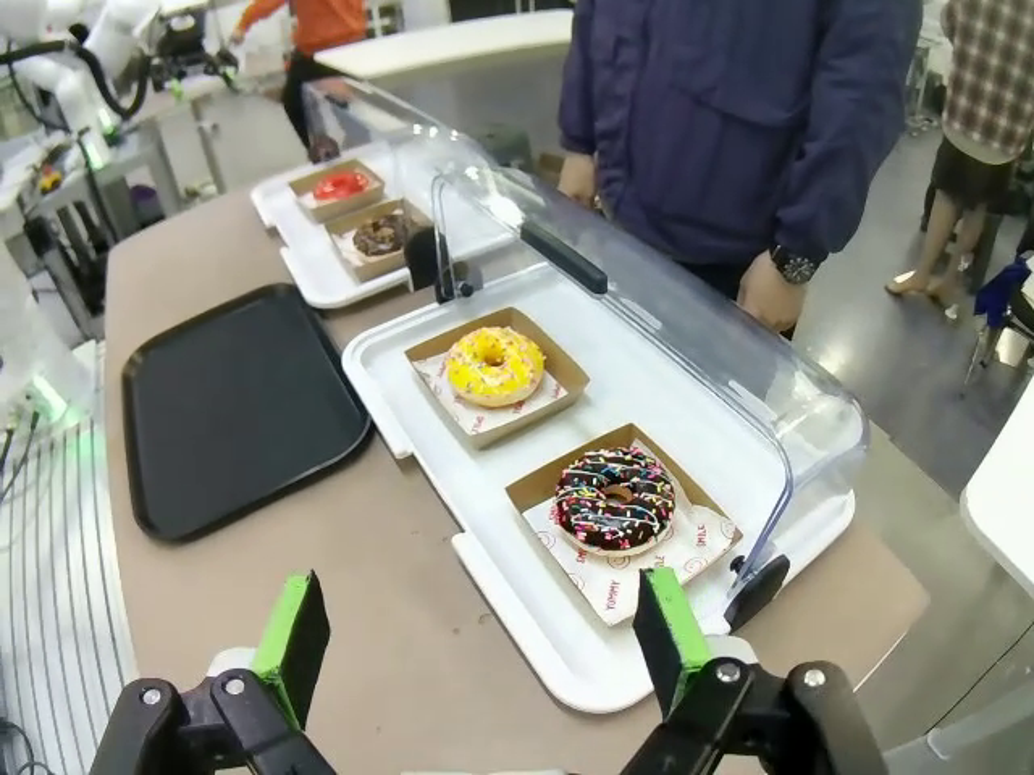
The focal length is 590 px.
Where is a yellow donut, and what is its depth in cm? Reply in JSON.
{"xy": [496, 364], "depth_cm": 57.6}
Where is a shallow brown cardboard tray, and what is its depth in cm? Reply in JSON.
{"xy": [561, 364], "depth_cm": 55.6}
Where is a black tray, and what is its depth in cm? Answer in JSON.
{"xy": [243, 410], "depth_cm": 59.0}
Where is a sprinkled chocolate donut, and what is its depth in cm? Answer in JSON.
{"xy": [616, 493], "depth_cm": 45.2}
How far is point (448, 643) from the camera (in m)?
0.417
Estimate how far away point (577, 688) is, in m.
0.362
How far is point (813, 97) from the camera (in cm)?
51.9
